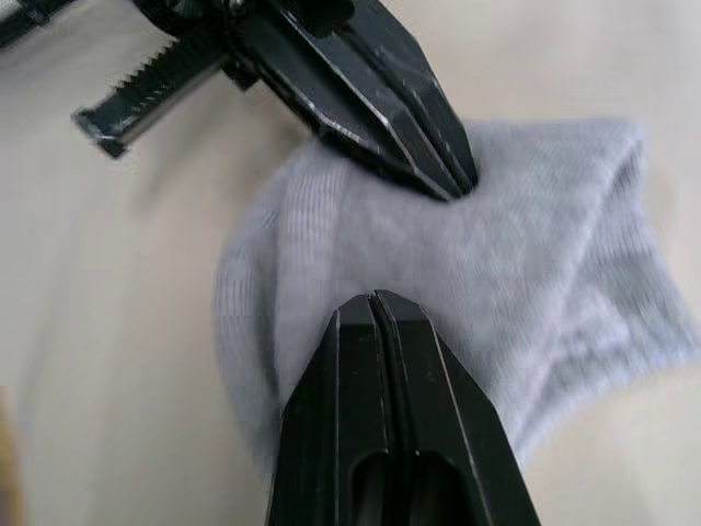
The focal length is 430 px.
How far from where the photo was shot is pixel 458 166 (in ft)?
0.345

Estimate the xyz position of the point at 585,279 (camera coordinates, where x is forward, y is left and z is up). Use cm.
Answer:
(9.5, -5.3, -0.5)

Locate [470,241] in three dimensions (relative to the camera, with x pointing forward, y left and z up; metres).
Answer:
(0.098, -0.028, 0.004)

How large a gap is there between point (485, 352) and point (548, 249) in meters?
0.027

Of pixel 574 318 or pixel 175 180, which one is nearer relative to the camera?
pixel 574 318

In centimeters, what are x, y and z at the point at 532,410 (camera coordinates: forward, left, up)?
(8.5, -3.7, -3.0)

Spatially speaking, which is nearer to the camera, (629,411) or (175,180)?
(629,411)

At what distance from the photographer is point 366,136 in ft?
0.349

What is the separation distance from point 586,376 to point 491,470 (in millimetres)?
44

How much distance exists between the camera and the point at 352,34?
106mm

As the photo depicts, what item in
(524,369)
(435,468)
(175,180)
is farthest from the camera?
(175,180)

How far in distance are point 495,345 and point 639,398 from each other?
3.4 centimetres

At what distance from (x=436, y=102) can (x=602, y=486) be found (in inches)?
3.57

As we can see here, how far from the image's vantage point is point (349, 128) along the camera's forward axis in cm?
10.7

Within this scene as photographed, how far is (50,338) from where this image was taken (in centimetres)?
13.6

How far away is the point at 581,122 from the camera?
0.107 meters

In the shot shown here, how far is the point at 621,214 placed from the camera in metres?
0.095

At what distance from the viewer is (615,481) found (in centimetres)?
8.3

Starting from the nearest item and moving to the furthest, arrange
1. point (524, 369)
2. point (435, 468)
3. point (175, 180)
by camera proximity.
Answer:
point (435, 468) < point (524, 369) < point (175, 180)

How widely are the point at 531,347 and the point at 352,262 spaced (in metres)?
0.044

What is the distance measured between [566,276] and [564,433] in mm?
32

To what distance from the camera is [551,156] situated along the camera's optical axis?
103 mm

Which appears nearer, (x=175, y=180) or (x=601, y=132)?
(x=601, y=132)
